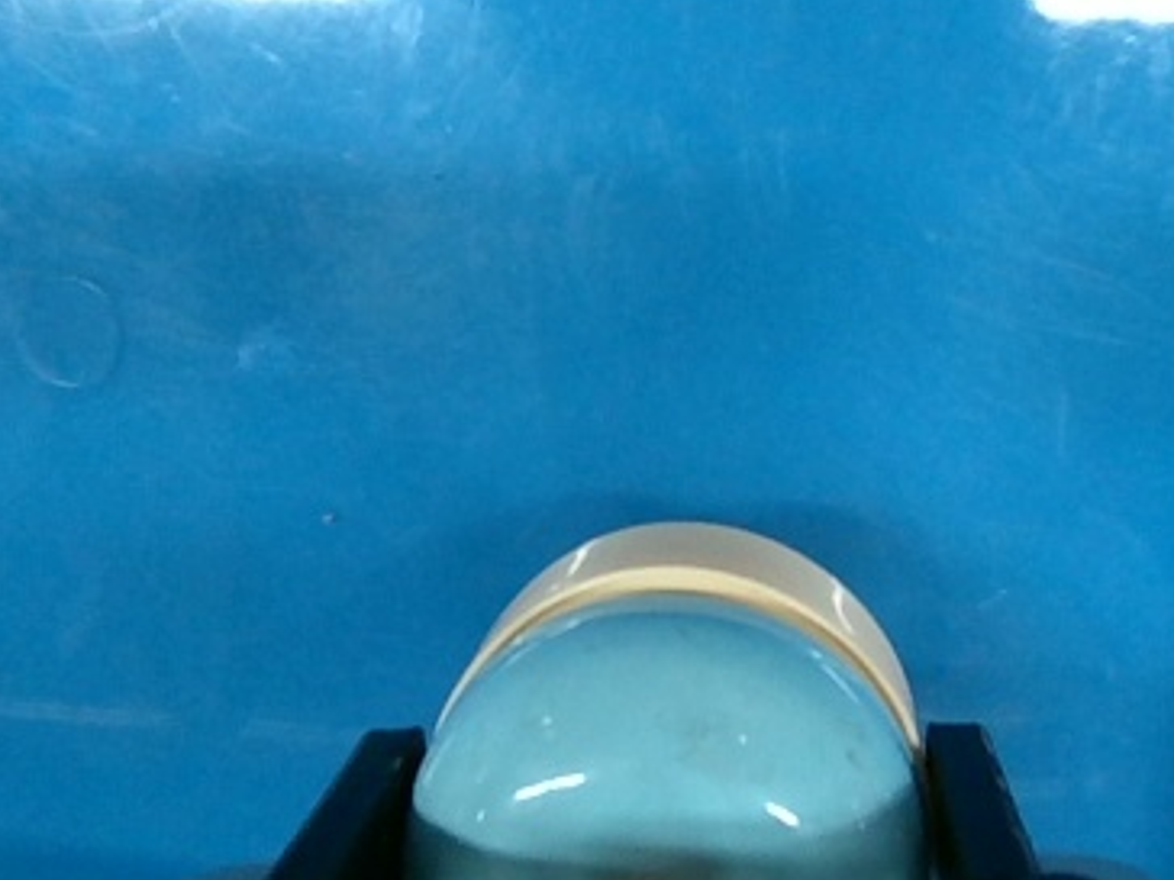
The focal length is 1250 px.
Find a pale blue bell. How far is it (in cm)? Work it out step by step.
Position in the image: (672, 791)
Edge pixels: (414, 807), (924, 807)
Apparent size = 924 - 414 = 510 px
True size: about 5.5 cm
Depth = focal length * true size / apparent size = 1250 * 5.5 / 510 = 13.5 cm
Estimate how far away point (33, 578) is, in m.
0.186
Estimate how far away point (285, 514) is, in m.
0.182
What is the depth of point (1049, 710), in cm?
17.6
